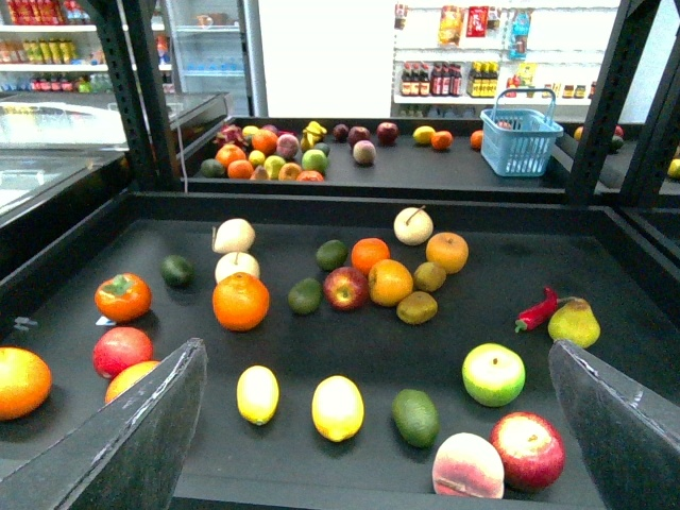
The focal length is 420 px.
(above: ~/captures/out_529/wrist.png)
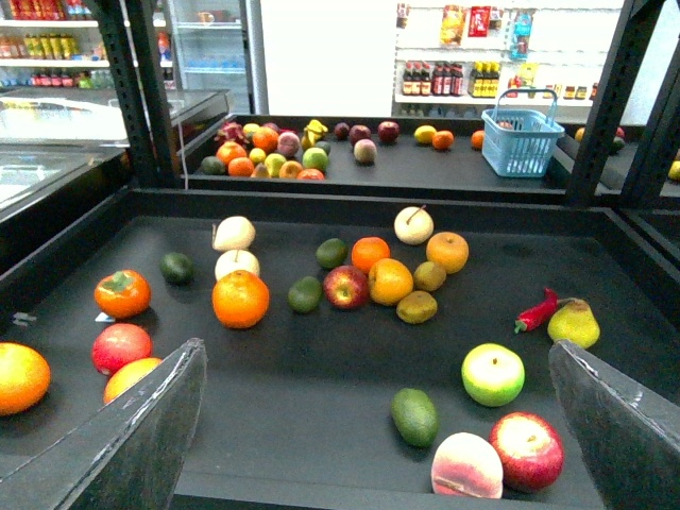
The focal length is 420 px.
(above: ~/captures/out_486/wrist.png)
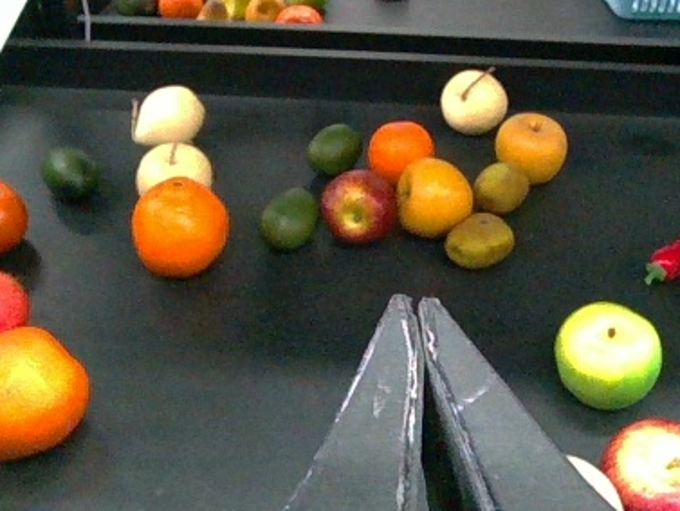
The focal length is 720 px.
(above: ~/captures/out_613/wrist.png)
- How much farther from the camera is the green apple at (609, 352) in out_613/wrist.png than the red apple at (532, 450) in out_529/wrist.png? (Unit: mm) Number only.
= 105
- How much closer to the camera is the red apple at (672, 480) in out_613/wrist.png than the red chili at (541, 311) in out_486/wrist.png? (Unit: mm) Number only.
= 274
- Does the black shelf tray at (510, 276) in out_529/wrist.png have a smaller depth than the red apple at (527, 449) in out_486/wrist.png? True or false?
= false
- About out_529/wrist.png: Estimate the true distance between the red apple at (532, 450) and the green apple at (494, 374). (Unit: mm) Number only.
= 117
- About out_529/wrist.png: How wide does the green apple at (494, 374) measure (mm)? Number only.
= 84
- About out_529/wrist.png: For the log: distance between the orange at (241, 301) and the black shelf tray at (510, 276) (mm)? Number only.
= 550
